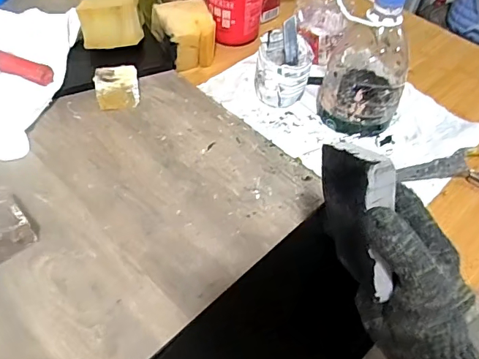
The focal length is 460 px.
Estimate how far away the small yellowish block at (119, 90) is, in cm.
57.8
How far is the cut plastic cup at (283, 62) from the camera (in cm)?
61.0
